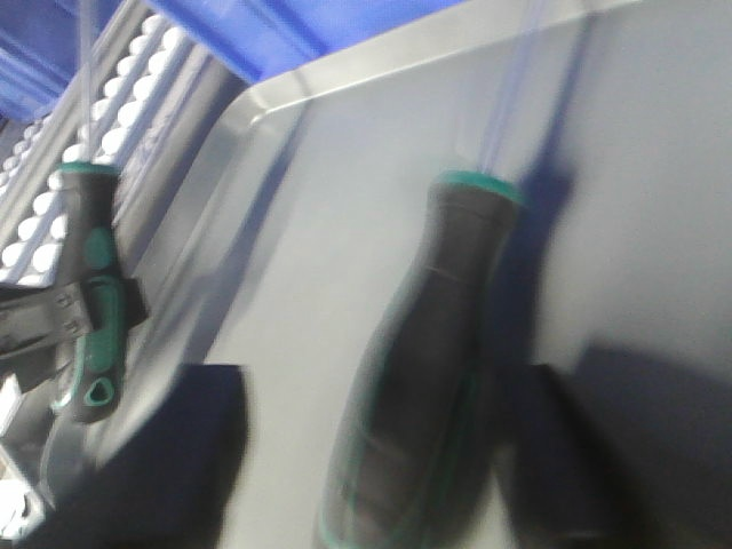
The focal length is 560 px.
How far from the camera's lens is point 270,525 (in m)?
0.188

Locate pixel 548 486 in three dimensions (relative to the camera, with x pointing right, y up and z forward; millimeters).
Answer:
(25, -31, 77)

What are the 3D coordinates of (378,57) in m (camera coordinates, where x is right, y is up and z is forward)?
(0.006, 0.096, 0.272)

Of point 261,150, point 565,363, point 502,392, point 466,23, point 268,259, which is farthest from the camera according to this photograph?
point 261,150

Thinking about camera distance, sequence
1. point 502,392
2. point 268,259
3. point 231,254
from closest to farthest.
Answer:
point 502,392 < point 268,259 < point 231,254

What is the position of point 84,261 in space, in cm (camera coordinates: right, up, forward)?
(-10.7, -0.1, 21.8)

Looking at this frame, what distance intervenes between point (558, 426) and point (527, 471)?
11 mm

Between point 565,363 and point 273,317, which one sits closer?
point 565,363

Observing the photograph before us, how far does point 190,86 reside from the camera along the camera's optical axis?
0.418 metres

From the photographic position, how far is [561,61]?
196 mm

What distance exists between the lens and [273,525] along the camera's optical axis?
7.36 inches

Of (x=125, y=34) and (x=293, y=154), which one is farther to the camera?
(x=125, y=34)

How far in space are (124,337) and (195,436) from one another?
0.518ft

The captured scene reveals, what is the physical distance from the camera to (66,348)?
0.214 meters

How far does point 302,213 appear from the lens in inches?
10.45

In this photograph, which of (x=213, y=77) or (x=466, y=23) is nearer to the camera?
(x=466, y=23)

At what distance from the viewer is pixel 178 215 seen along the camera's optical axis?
330 millimetres

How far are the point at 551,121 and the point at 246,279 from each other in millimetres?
156

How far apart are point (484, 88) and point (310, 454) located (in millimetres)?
148

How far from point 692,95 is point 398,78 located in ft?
0.437

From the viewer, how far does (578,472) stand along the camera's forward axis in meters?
0.078

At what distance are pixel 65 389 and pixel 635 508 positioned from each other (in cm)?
20.7

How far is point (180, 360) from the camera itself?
0.912 ft
